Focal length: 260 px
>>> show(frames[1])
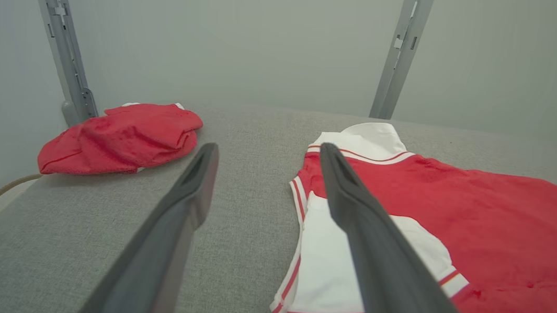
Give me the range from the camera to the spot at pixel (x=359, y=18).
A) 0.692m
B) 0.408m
A
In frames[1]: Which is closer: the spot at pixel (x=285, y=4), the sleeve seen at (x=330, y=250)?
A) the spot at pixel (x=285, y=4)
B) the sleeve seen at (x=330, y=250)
B
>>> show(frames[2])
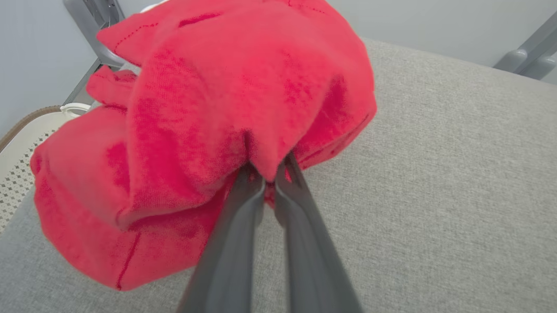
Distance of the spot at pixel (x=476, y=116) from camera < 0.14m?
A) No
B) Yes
A
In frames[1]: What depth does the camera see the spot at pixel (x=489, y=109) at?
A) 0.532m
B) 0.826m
B
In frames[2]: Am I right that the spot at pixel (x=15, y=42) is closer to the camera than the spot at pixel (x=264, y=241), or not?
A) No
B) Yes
A
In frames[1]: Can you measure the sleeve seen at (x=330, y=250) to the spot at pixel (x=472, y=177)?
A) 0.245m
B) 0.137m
A
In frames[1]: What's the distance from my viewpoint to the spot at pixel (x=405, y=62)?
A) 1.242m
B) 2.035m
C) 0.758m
C
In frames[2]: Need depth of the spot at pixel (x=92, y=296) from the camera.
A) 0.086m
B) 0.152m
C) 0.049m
B
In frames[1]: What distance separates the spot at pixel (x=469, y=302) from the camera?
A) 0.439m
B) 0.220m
B
